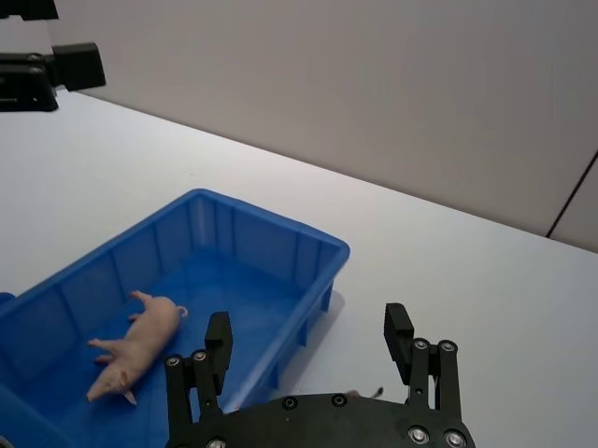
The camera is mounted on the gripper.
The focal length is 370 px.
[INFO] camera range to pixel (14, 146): 57 centimetres
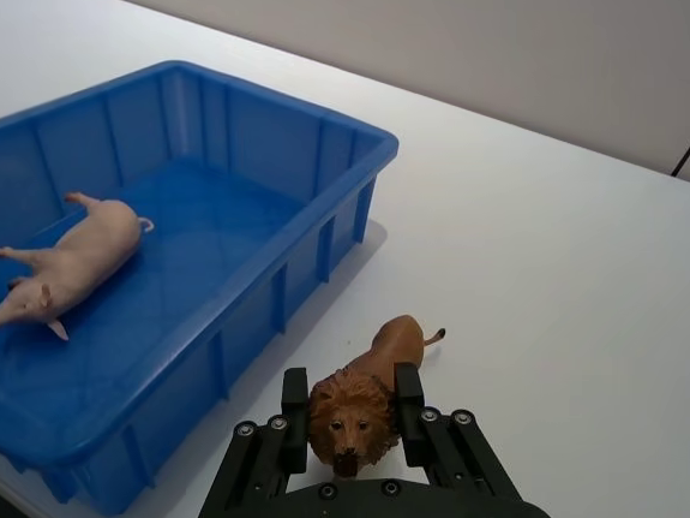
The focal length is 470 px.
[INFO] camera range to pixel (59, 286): 22 centimetres
